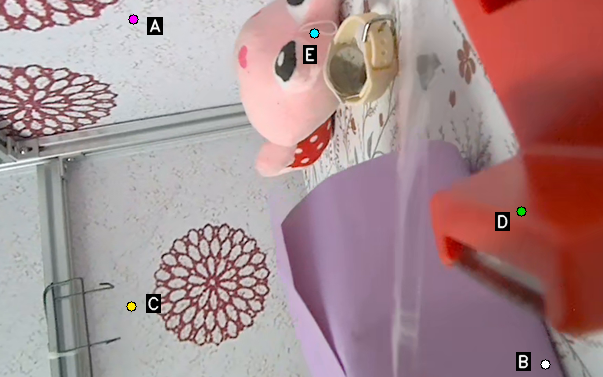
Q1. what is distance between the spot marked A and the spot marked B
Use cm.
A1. 58.2

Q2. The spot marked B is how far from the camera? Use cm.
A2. 18.4

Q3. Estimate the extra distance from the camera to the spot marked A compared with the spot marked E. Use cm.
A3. 25.8

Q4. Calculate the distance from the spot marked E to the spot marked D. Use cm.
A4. 32.5

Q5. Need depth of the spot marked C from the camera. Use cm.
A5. 85.0

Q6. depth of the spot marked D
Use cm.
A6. 7.1

